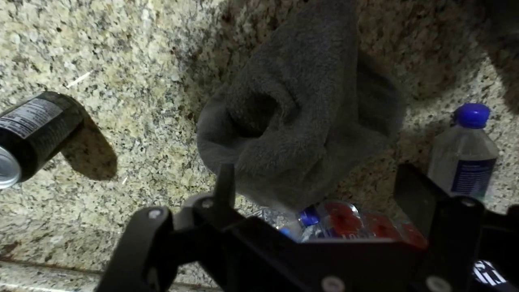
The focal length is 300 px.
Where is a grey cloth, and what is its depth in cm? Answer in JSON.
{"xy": [300, 81], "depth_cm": 28.2}
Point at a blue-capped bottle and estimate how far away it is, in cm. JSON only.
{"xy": [464, 162], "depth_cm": 37.4}
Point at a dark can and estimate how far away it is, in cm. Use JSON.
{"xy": [36, 137], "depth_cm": 29.6}
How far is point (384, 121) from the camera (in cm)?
35.9
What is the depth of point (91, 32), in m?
0.336
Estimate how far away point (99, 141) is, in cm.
40.4
